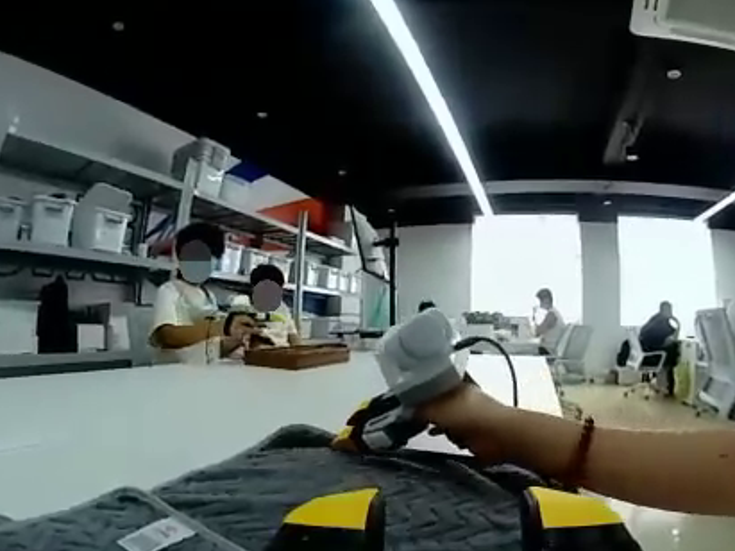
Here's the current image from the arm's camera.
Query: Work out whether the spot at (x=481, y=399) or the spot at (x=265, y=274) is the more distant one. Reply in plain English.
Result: The spot at (x=265, y=274) is further.
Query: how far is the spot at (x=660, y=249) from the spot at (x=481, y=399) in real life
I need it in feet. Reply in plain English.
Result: roughly 20.5 feet
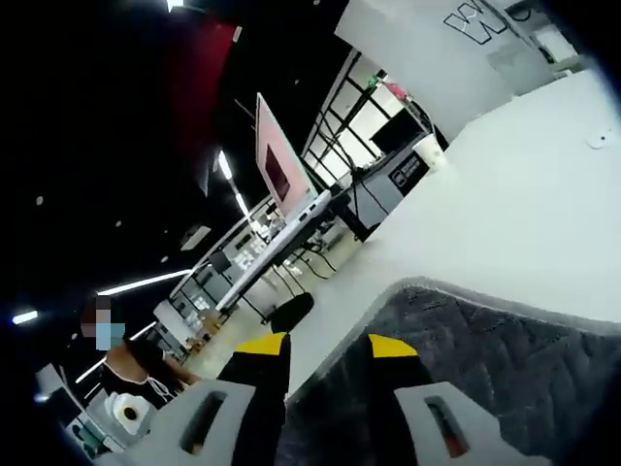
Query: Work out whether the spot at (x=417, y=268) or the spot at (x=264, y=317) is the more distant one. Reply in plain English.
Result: The spot at (x=264, y=317) is further.
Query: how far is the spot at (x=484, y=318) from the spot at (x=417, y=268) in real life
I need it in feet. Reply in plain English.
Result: roughly 0.4 feet
